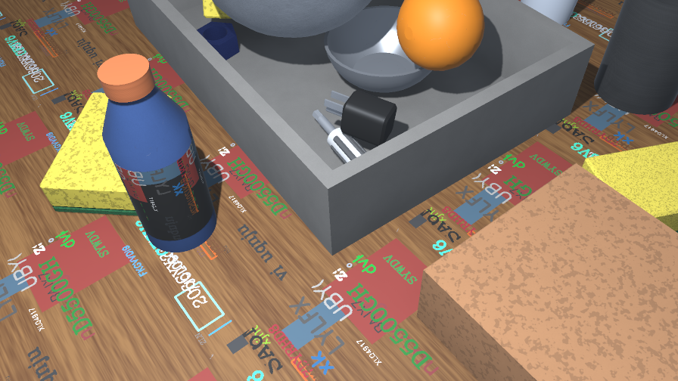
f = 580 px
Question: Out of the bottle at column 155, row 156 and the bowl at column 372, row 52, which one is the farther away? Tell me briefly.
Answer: The bowl.

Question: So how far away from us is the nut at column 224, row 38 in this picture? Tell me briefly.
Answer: Depth: 58.0cm.

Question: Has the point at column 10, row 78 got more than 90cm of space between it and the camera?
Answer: no

